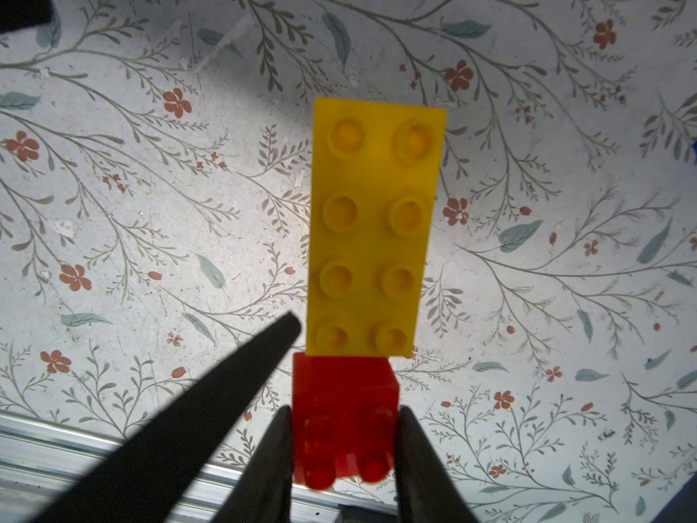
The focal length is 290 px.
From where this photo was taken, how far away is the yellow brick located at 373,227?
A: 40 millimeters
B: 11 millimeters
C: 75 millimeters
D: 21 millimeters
C
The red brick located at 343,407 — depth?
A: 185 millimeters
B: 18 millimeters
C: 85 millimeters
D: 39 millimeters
C
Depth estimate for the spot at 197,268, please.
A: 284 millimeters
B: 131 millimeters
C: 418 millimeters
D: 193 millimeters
D
